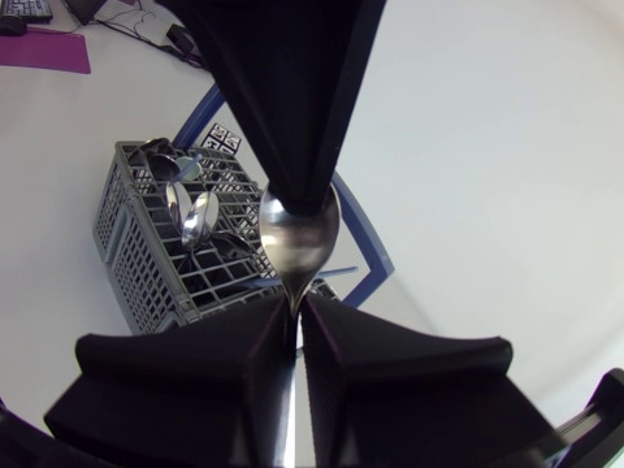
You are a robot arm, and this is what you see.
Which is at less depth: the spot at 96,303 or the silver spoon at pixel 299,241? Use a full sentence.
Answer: Out of the spot at 96,303 and the silver spoon at pixel 299,241, closest to the camera is the silver spoon at pixel 299,241.
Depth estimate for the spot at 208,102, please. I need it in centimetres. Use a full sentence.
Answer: The camera is separated from the spot at 208,102 by 23.0 centimetres.
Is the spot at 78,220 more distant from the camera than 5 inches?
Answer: Yep
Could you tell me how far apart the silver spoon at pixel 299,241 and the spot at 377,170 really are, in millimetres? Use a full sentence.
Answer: The spot at 377,170 lies at a distance from the silver spoon at pixel 299,241 of about 677 millimetres.
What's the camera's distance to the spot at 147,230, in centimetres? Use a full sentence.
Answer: From where the picture was taken, the spot at 147,230 is about 18.1 centimetres away.
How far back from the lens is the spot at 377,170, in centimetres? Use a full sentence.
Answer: From where the picture was taken, the spot at 377,170 is about 73.1 centimetres away.
